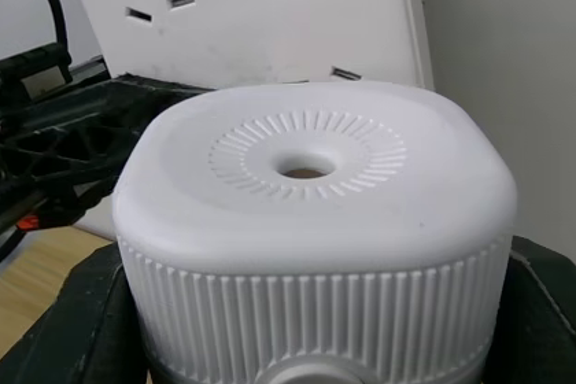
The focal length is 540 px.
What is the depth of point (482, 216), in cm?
6.4
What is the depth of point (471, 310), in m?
0.07
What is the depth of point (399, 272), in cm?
6.1
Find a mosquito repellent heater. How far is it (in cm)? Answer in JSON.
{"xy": [314, 254], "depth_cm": 6.1}
